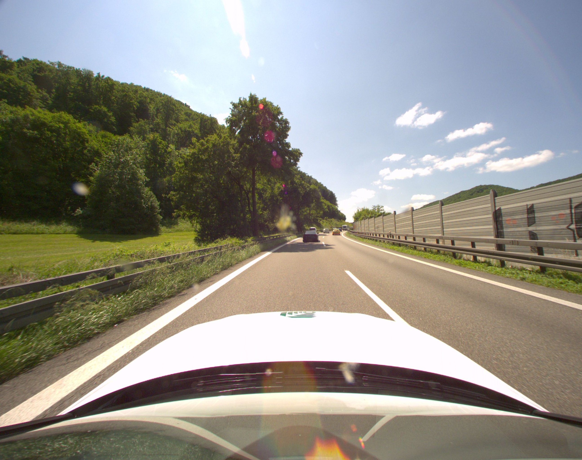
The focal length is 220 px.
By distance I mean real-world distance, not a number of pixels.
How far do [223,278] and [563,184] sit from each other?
463 inches

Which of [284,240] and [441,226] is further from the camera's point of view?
[284,240]

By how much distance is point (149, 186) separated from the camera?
160ft

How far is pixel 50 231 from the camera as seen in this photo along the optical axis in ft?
95.4

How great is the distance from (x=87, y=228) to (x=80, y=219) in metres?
9.32

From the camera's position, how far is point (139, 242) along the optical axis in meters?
31.1

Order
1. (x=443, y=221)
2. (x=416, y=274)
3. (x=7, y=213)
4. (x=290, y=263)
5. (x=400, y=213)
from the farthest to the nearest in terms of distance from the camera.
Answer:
(x=7, y=213) > (x=400, y=213) > (x=443, y=221) > (x=290, y=263) > (x=416, y=274)

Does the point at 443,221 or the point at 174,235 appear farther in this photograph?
the point at 174,235

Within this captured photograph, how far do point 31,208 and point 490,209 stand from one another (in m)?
56.8

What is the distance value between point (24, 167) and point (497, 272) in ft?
184

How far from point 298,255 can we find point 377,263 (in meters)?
4.55

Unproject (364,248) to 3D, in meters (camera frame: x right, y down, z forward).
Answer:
(5.35, 1.54, 16.81)

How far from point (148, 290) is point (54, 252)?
2625 centimetres

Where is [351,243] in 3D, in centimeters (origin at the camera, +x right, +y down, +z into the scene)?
(574, 154, 2234)

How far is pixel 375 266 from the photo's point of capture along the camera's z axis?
9224 millimetres

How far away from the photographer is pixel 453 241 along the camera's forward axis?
10.7 meters

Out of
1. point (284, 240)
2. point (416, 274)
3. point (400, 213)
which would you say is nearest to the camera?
point (416, 274)

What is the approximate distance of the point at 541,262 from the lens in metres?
6.37

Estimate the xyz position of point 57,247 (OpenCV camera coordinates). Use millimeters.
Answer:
(-25241, 1942, 23114)

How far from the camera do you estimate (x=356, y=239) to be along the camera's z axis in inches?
1241

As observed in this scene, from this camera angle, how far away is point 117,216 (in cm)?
3463

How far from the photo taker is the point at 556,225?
7.62m

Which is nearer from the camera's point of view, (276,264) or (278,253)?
(276,264)
